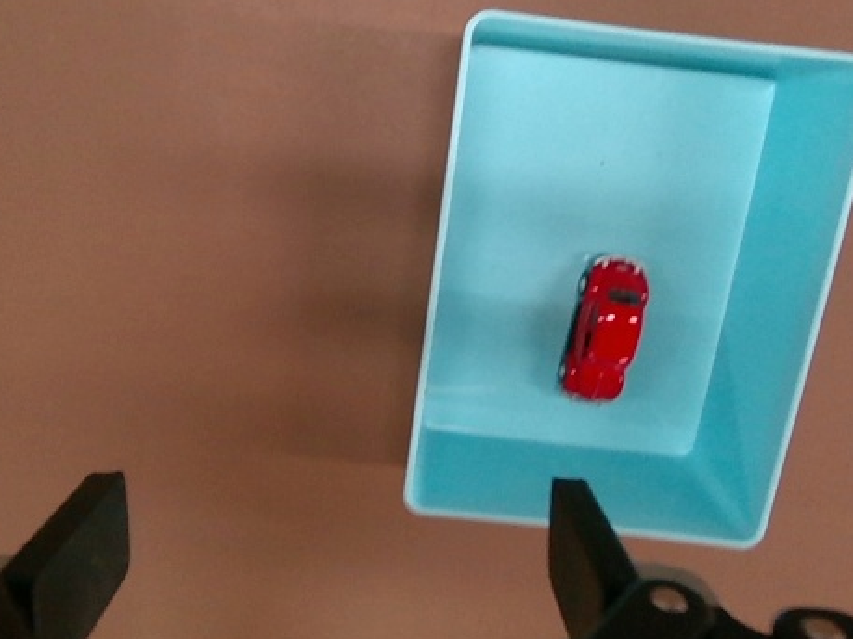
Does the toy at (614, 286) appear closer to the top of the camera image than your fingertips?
yes
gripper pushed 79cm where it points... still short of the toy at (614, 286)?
no
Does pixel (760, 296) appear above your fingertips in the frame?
yes
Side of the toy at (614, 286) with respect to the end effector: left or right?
right
